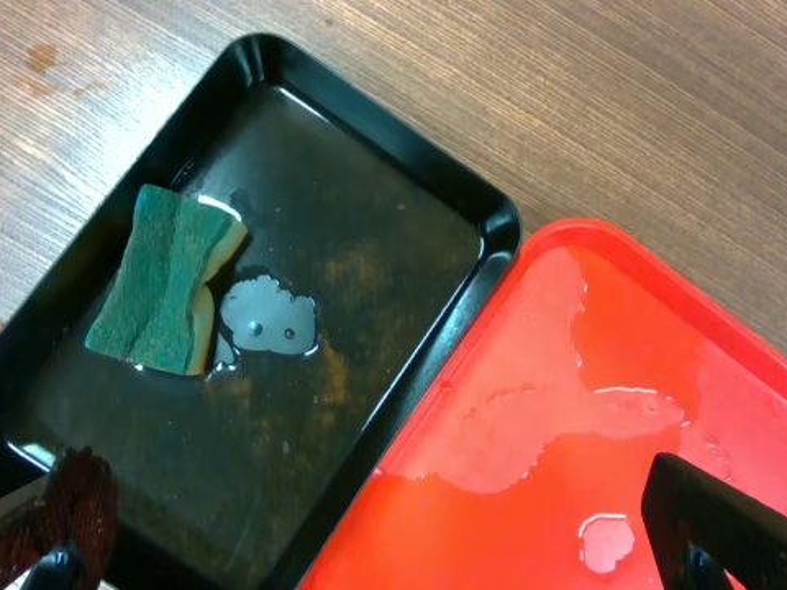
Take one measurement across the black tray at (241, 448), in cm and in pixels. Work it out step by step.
Physical size ≈ 19.5 cm
Edges: (80, 232), (384, 449)
Size in the image = √((384 - 80)² + (449 - 232)²) = 374 px
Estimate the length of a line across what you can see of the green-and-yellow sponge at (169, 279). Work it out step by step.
Physical size ≈ 9.0 cm
Edges: (141, 364), (196, 200)
Size in the image = √((196 - 141)² + (364 - 200)²) = 173 px
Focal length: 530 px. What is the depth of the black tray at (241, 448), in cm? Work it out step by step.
Distance = focal length × physical size / size in the image = 530 × 19.5 / 374 = 27.6 cm
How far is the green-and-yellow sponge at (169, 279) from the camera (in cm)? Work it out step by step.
Distance = focal length × physical size / size in the image = 530 × 9.0 / 173 = 27.6 cm
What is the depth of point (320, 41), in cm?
33.0
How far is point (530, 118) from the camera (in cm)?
34.0
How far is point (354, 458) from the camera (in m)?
0.30
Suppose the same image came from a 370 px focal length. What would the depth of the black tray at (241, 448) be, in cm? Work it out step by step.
Distance = focal length × physical size / size in the image = 370 × 19.5 / 374 = 19.3 cm
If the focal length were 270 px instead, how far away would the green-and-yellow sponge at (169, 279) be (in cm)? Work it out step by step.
Distance = focal length × physical size / size in the image = 270 × 9.0 / 173 = 14.0 cm
